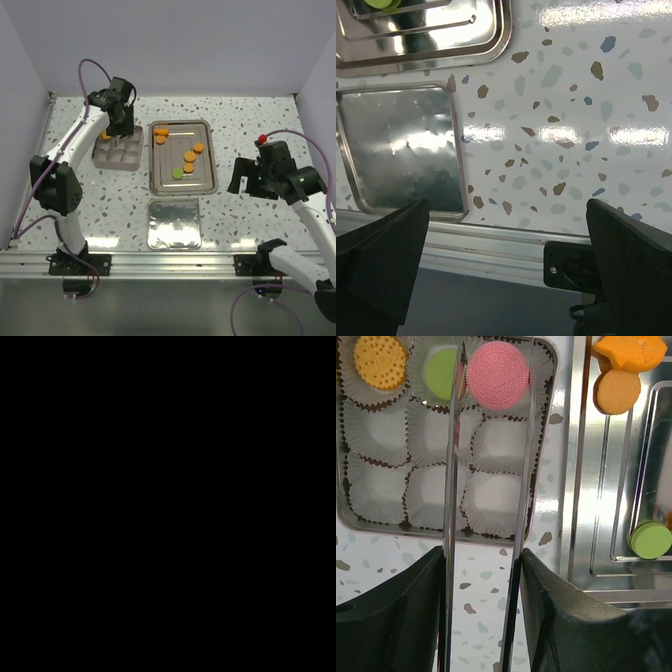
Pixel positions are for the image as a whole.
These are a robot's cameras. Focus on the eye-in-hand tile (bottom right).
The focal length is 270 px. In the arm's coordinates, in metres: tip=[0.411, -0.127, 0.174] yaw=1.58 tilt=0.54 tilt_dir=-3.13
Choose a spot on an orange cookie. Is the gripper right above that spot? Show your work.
Orange cookie: pixel (379, 361)
Going straight down, the gripper lands at: (488, 486)
Error right in the image ≈ -0.097 m
Error up in the image ≈ 0.119 m
Image right, in the arm's axes = (cos(yaw), sin(yaw)) = (cos(1.58), sin(1.58)) = (-0.009, 1.000)
Image up, in the arm's axes = (-sin(yaw), cos(yaw)) = (-1.000, -0.009)
Move = error right · image right + error up · image up = -0.097 · (-0.009, 1.000) + 0.119 · (-1.000, -0.009) = (-0.118, -0.098) m
Goal = tip + move = (0.411, -0.127) + (-0.118, -0.098) = (0.293, -0.225) m
Length of the move = √((-0.118)² + (-0.098)²) = 0.153 m
Lined up (within 0.02 m)? 0.153 ≥ 0.02, so no
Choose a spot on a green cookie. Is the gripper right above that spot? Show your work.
Green cookie: pixel (441, 374)
Going straight down, the gripper lands at: (488, 486)
Error right in the image ≈ -0.042 m
Error up in the image ≈ 0.109 m
Image right, in the arm's axes = (cos(yaw), sin(yaw)) = (cos(1.58), sin(1.58)) = (-0.009, 1.000)
Image up, in the arm's axes = (-sin(yaw), cos(yaw)) = (-1.000, -0.009)
Move = error right · image right + error up · image up = -0.042 · (-0.009, 1.000) + 0.109 · (-1.000, -0.009) = (-0.109, -0.043) m
Goal = tip + move = (0.411, -0.127) + (-0.109, -0.043) = (0.302, -0.170) m
Length of the move = √((-0.109)² + (-0.043)²) = 0.117 m
Lined up (within 0.02 m)? 0.117 ≥ 0.02, so no
